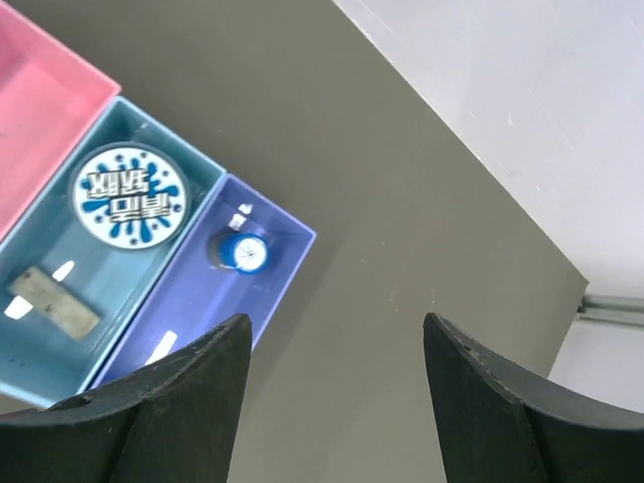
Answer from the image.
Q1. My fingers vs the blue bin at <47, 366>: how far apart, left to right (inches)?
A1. left: 7.4

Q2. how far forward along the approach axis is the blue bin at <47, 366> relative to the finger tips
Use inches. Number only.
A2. 1.7

